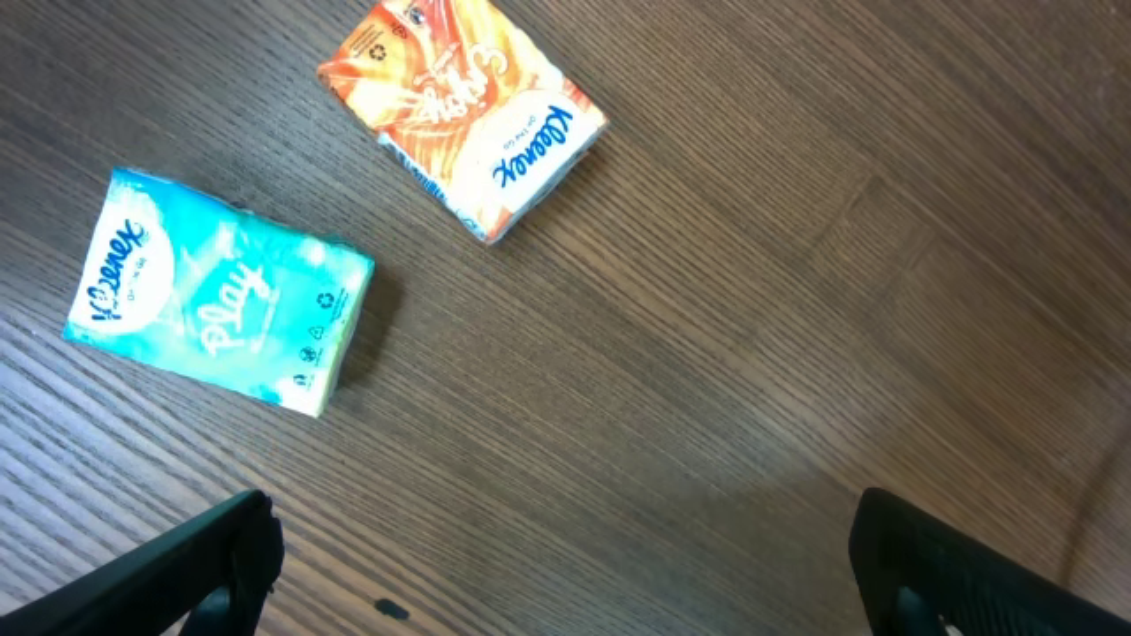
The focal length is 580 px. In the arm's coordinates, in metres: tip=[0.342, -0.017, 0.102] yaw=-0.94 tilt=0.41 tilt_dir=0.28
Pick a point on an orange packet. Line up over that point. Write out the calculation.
Orange packet: at (442, 76)
Going straight down, the gripper lands at: (517, 388)
Error right in the picture: about -0.024 m
Error up in the picture: about 0.098 m
Picture right, in the arm's axes = (cos(yaw), sin(yaw)) = (cos(-0.94), sin(-0.94)) = (0.590, -0.808)
Picture up, in the arm's axes = (-sin(yaw), cos(yaw)) = (0.808, 0.590)
Move = error right * picture right + error up * picture up = -0.024 * (0.590, -0.808) + 0.098 * (0.808, 0.590) = (0.065, 0.077) m
Target = tip + move = (0.342, -0.017) + (0.065, 0.077) = (0.407, 0.060) m
Distance to move = sqrt(0.065^2 + 0.077^2) = 0.101 m
Lined up to begin with (within 0.02 m)? 0.101 >= 0.02, so no
